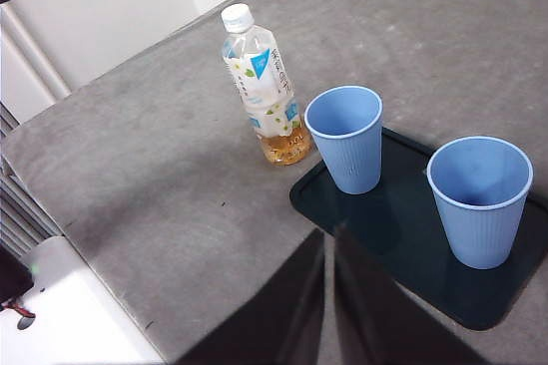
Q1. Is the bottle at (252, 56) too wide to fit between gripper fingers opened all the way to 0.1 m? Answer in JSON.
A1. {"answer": false}

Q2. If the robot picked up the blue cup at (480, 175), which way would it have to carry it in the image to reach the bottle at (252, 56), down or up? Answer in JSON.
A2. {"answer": "up"}

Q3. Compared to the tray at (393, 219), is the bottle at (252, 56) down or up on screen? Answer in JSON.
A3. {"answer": "up"}

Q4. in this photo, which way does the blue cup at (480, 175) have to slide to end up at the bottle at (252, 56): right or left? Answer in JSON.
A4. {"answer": "left"}

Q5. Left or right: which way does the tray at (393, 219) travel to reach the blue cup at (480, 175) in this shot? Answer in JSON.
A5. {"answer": "right"}

